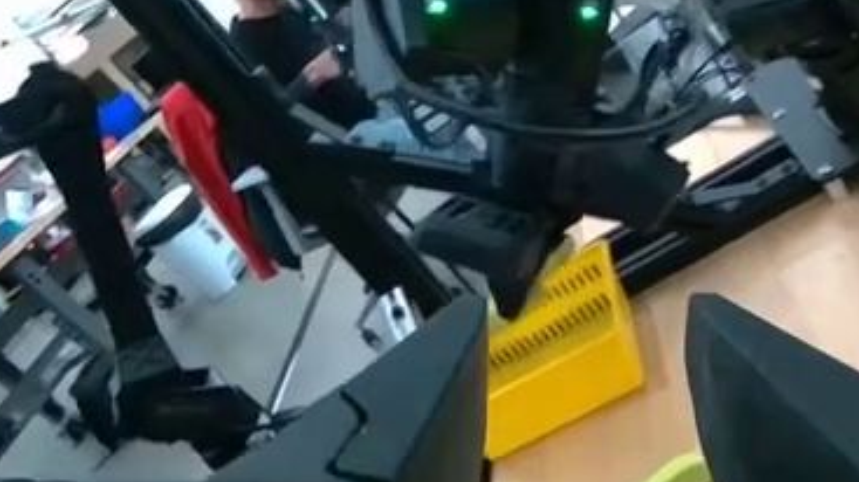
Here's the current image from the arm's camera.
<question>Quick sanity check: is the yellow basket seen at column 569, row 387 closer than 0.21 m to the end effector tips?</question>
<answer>no</answer>
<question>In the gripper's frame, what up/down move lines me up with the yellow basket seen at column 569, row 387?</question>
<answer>0.235 m down</answer>
